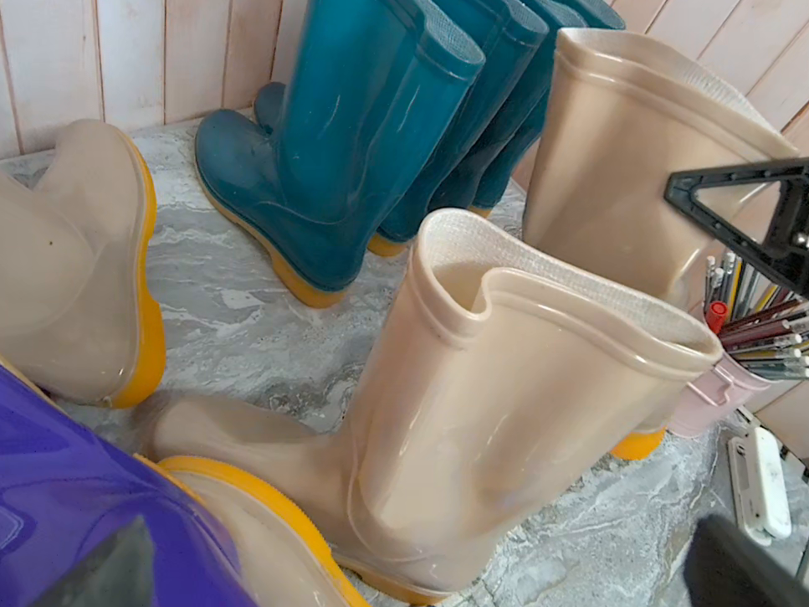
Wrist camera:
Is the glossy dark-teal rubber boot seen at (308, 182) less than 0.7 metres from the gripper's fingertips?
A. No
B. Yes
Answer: B
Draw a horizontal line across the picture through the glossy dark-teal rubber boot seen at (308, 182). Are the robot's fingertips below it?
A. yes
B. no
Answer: A
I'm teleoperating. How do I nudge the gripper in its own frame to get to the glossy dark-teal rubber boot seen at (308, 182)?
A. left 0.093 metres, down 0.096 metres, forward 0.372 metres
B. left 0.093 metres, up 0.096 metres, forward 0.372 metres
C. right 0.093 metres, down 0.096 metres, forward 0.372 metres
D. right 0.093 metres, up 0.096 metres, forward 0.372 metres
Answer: A
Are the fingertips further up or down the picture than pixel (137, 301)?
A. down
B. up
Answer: A
